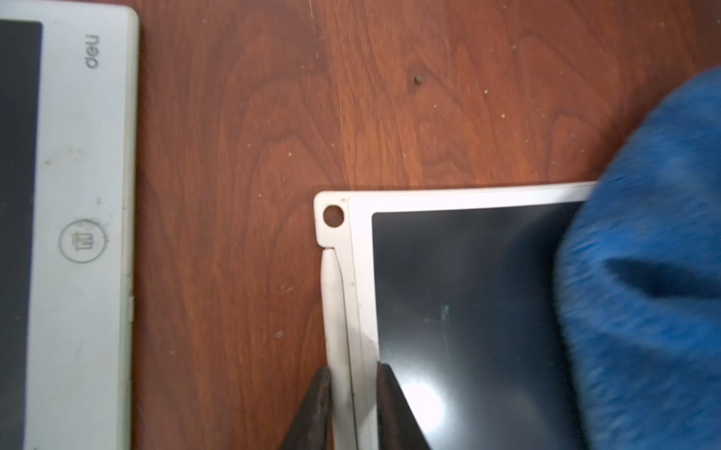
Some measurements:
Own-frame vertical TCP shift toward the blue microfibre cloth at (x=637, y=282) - Up.
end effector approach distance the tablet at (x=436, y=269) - 1.9 cm.
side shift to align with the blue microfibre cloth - Right 10.3 cm.
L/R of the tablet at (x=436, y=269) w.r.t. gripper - Right.
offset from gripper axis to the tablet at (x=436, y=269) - Right 3.2 cm, up 3.2 cm.
